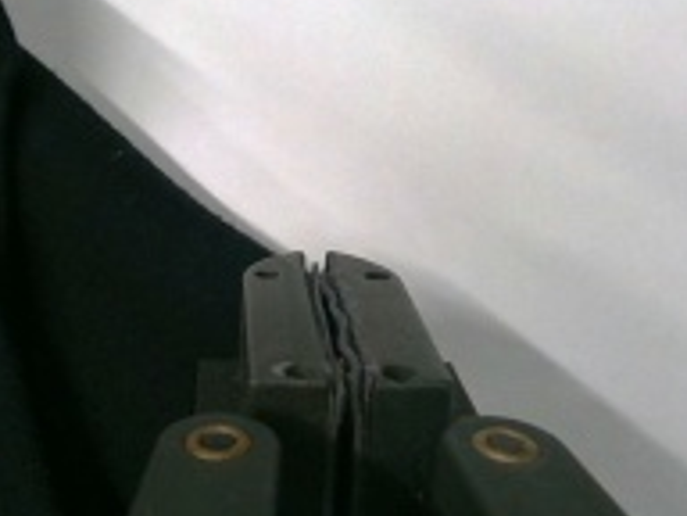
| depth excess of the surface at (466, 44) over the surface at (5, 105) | 26 mm |
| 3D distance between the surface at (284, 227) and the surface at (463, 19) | 49 mm |
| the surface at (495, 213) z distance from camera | 126 mm |
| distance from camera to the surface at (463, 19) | 140 mm |
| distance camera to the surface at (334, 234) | 128 mm |
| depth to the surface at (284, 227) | 129 mm |
